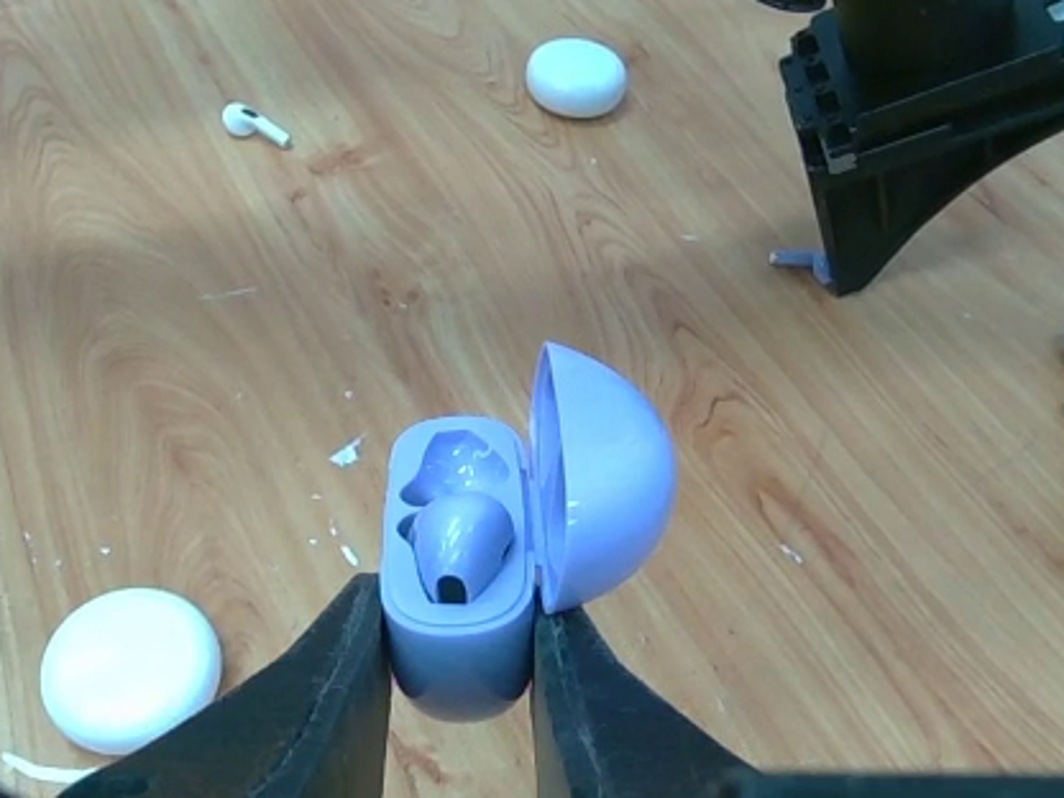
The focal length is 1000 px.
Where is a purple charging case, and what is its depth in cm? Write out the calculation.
Location: (597, 484)
Opposite edges: (390, 642), (629, 383)
Size in the image = √((629 - 390)² + (642 - 383)²) = 352 px
Real size ≈ 4.6 cm
Depth = focal length · real size / size in the image = 1000 · 4.6 / 352 = 13.1 cm
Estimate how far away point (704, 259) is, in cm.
43.7
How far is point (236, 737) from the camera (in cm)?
8.7
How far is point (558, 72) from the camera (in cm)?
48.0
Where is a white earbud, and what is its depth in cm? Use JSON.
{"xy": [254, 118], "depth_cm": 45.2}
